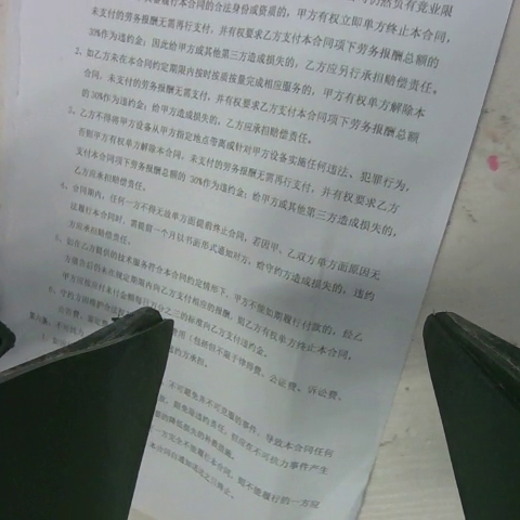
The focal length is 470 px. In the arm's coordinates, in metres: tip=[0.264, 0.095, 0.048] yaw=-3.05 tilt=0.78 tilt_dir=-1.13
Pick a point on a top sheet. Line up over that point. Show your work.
Top sheet: pixel (242, 134)
Going straight down, the gripper lands at: (331, 289)
Error right in the image: about -0.039 m
Error up in the image: about 0.062 m
Image right, in the arm's axes = (cos(yaw), sin(yaw)) = (cos(-3.05), sin(-3.05)) = (-0.996, -0.091)
Image up, in the arm's axes = (-sin(yaw), cos(yaw)) = (0.091, -0.996)
Move = error right * image right + error up * image up = -0.039 * (-0.996, -0.091) + 0.062 * (0.091, -0.996) = (0.044, -0.058) m
Target = tip + move = (0.264, 0.095) + (0.044, -0.058) = (0.308, 0.037) m
Length of the move = sqrt(0.044^2 + (-0.058)^2) = 0.073 m
Lined up to begin with (within 0.02 m)? 0.073 >= 0.02, so no
